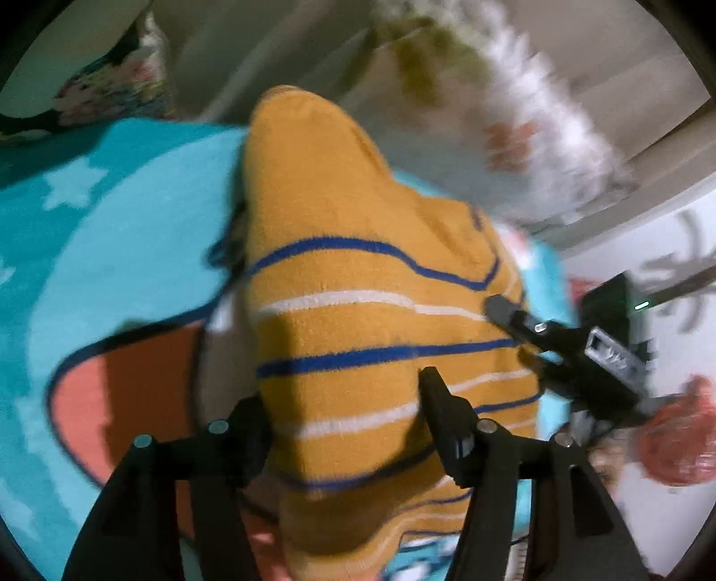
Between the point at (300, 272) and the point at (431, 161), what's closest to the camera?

the point at (300, 272)

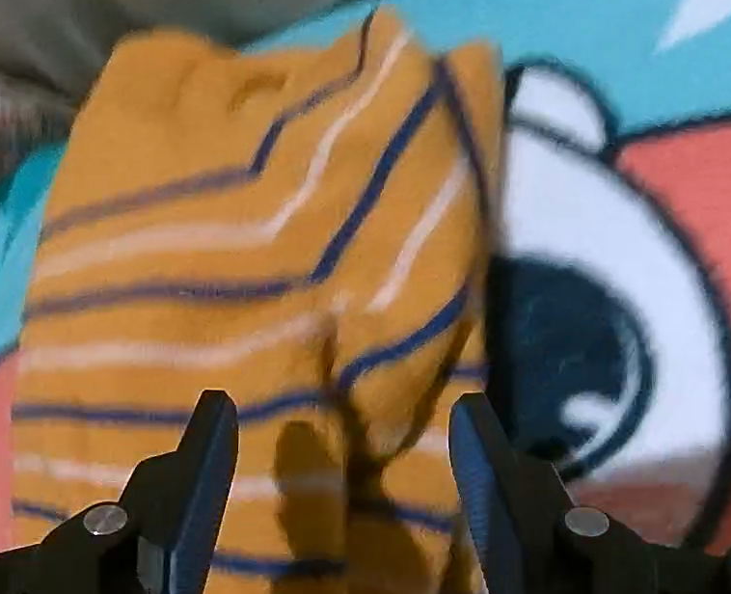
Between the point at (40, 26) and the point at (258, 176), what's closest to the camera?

the point at (258, 176)

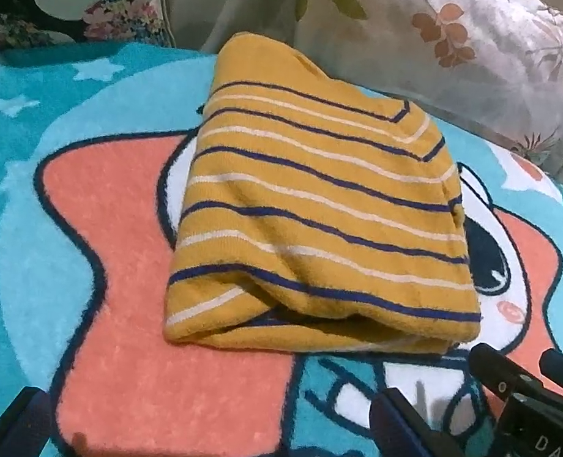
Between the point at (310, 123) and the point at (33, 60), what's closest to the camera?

the point at (310, 123)

